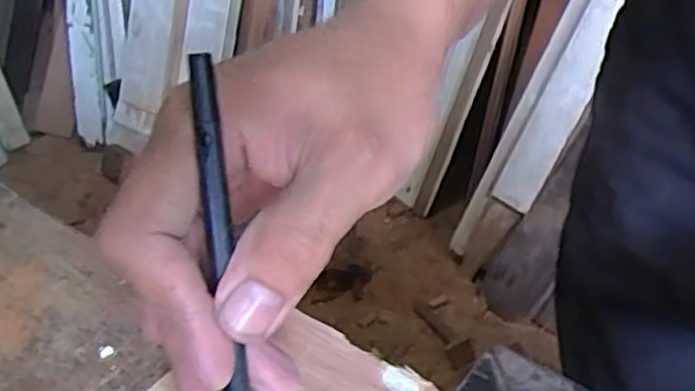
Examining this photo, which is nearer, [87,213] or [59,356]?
[59,356]

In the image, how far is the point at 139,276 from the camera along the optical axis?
195mm

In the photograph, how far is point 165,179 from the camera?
0.200m

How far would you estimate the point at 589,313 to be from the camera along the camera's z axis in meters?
0.554

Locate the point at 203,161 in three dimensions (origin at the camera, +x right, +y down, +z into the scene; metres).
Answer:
(-0.041, -0.010, 0.204)

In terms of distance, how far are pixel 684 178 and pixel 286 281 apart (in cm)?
34.6

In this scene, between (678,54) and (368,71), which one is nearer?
(368,71)

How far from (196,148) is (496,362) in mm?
150

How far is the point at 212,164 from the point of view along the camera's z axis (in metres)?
0.202

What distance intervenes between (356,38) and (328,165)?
0.150 feet

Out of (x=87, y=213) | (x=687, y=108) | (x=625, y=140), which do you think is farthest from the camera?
(x=87, y=213)

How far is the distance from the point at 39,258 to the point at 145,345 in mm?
107

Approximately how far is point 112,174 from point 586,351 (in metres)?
1.727

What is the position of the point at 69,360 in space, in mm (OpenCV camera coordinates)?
(-147, 87, 368)

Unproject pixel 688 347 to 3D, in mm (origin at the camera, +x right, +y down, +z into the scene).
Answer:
(231, 104, 507)

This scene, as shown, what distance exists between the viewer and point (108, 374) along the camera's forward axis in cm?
36.2

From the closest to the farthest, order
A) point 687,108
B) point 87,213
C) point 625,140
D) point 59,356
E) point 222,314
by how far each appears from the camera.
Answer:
point 222,314
point 59,356
point 687,108
point 625,140
point 87,213

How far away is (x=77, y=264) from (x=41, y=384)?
93mm

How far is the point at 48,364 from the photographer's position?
0.365 metres

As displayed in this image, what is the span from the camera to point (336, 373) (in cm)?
27.9

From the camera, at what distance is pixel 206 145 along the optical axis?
202 mm

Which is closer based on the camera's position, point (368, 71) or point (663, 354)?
point (368, 71)

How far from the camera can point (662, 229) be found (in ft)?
1.582
